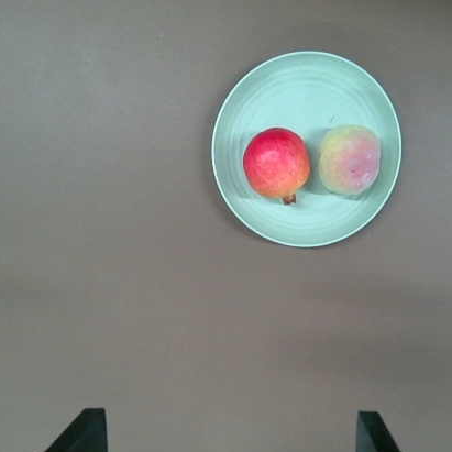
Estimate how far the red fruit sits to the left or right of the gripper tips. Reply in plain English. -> 2.8 centimeters right.
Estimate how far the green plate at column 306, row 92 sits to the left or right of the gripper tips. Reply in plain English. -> 6.6 centimeters right.
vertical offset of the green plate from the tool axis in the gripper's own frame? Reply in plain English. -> A correction of 22.5 centimeters up.
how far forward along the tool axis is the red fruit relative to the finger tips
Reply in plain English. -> Approximately 30.8 centimeters.
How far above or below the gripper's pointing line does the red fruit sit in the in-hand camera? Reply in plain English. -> Move 14.1 centimeters up.
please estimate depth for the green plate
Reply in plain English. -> About 50.8 centimeters from the camera.
